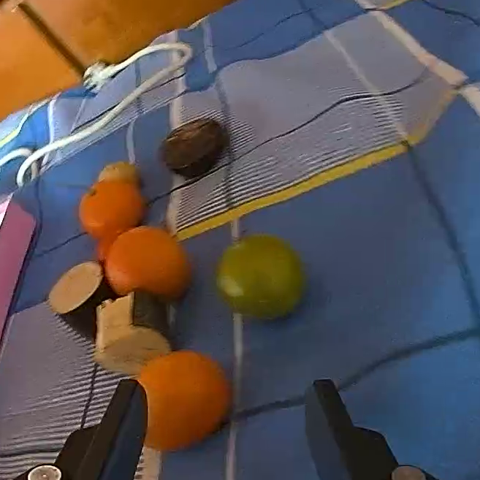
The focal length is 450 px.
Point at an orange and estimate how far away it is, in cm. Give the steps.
Location: (188, 391)
Opposite edges: (179, 351), (191, 444)
Size in the image = sqrt((191 - 179)^2 + (444 - 351)^2) = 94 px
Actual size: about 3.3 cm
Depth = focal length * actual size / size in the image = 450 * 3.3 / 94 = 15.8 cm
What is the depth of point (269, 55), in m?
0.31
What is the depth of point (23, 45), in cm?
44.5
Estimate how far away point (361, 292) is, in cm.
16.1
